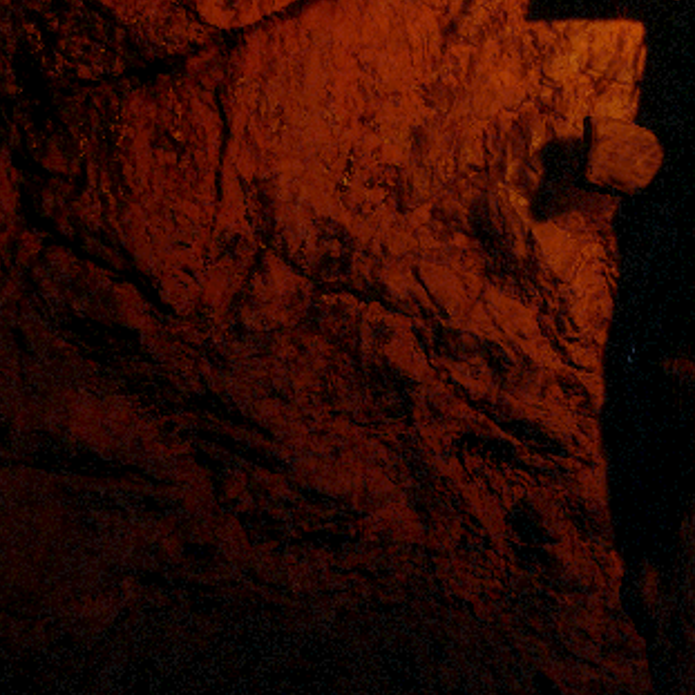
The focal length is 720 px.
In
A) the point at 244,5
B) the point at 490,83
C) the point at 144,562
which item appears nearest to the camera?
the point at 244,5

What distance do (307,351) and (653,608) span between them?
63.4 inches

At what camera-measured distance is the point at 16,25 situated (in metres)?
1.96

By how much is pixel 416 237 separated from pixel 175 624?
5.43ft

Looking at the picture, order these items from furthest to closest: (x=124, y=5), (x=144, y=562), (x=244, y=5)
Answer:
(x=144, y=562)
(x=244, y=5)
(x=124, y=5)

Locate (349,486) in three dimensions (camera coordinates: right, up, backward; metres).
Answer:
(0.01, -0.54, -2.75)

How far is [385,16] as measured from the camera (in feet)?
8.22

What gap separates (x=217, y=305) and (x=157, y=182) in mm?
434

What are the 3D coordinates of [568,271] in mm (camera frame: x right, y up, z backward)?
(835, 284, -2702)

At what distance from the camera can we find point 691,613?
2576mm

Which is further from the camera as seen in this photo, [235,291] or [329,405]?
[329,405]

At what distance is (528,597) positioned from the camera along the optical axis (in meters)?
2.75

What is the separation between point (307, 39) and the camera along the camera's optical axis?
234cm

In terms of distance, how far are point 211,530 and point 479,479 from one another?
1.06 m

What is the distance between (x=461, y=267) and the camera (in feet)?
8.84

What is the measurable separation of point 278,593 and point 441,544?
0.67 m

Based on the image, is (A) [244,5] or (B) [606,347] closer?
(A) [244,5]

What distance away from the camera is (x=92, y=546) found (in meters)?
2.35

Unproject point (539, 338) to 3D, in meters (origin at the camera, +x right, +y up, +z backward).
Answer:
(0.74, 0.03, -2.74)

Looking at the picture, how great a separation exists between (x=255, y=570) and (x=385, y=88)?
1.80 meters

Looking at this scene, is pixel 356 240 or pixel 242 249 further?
pixel 356 240

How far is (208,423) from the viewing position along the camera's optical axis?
2493 millimetres

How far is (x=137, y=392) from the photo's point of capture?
2.33 meters
